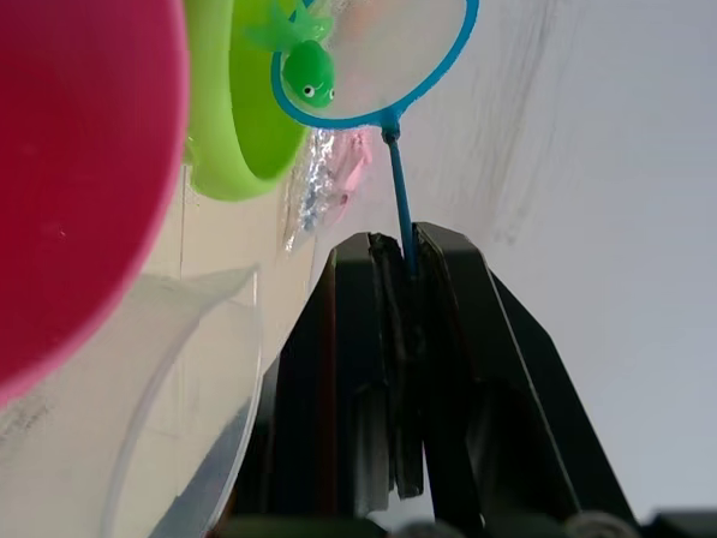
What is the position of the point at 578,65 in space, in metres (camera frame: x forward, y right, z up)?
(0.625, 0.296, 0.274)

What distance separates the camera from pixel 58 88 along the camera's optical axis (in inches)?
4.67

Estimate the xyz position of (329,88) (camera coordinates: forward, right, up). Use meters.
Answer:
(0.168, -0.010, 0.065)

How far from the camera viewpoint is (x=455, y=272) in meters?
0.07

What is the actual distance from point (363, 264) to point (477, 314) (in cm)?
2.0

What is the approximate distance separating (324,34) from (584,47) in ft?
1.92

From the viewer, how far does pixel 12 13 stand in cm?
12.3

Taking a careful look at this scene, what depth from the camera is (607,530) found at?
0.06 m

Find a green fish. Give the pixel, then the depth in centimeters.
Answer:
[309, 69], 16.7 centimeters

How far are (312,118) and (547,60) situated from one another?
0.59 meters

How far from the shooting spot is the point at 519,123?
69.2 centimetres

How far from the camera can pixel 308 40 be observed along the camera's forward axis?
0.17m

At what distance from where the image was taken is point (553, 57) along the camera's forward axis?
635 mm

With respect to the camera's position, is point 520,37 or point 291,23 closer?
point 291,23

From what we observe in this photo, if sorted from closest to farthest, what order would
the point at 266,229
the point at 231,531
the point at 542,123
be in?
the point at 231,531 < the point at 266,229 < the point at 542,123

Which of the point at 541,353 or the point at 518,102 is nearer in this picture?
the point at 541,353

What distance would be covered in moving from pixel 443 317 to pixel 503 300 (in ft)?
0.03

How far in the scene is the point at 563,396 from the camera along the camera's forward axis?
6.4 cm
